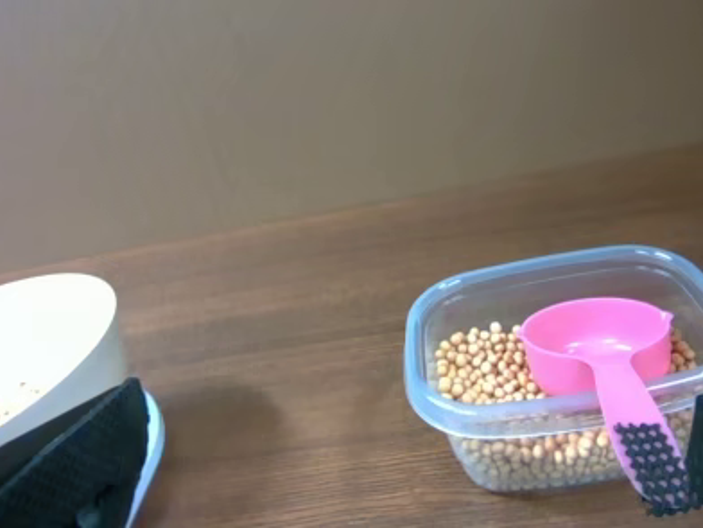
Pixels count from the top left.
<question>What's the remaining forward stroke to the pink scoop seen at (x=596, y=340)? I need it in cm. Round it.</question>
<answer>19 centimeters</answer>
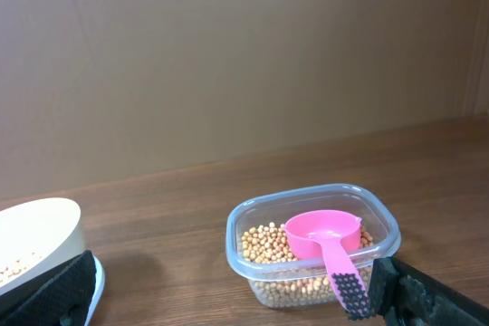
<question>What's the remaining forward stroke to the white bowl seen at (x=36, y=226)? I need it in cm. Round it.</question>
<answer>23 centimeters</answer>
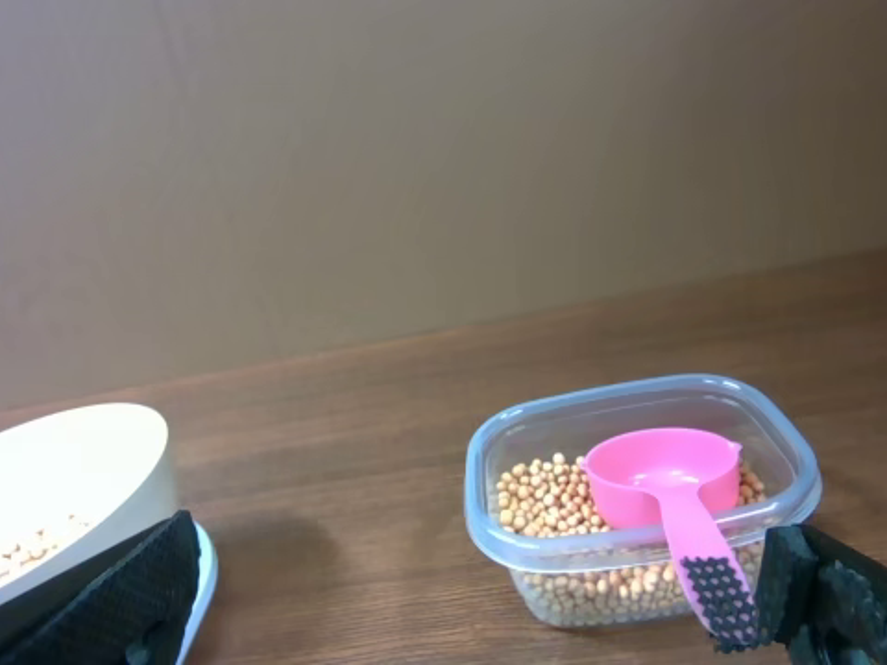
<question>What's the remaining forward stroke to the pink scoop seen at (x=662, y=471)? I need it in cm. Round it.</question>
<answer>19 centimeters</answer>
